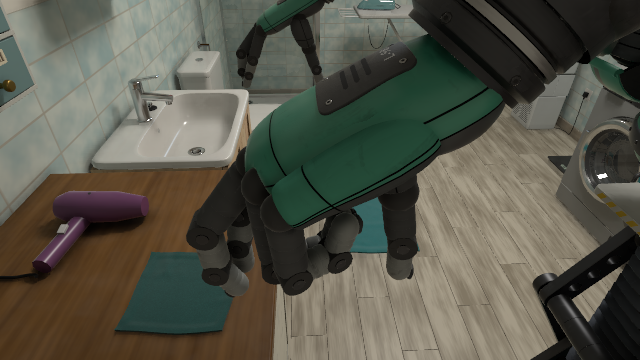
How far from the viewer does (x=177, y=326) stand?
2.102 feet

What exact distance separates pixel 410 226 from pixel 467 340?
1.65m

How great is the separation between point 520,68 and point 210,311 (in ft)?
2.15

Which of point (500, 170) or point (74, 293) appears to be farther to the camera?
point (500, 170)

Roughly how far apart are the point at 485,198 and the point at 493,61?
8.250ft

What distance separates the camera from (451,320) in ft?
5.56

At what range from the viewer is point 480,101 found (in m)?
0.13

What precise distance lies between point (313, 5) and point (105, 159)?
0.95 metres

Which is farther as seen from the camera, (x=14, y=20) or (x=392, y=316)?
(x=392, y=316)

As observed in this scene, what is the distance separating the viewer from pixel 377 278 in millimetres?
1887

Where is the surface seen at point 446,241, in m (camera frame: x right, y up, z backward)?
(0.694, -0.337, -2.104)

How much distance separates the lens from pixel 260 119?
7.540ft

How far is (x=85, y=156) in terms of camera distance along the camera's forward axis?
119.0cm

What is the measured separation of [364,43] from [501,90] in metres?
3.62

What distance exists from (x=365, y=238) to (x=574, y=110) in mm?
2214

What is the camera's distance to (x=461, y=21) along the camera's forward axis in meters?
0.12

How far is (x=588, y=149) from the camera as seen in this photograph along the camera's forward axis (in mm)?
2096

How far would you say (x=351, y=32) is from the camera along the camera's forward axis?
3454mm

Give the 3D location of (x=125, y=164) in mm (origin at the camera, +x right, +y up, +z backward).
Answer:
(-602, 48, -1187)

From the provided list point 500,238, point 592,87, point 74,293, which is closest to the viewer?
point 74,293

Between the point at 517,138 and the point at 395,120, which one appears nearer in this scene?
the point at 395,120

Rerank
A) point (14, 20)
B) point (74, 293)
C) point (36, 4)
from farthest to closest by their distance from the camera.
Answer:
point (36, 4)
point (14, 20)
point (74, 293)

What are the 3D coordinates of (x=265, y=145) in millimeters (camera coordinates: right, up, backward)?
(-22, 14, -153)
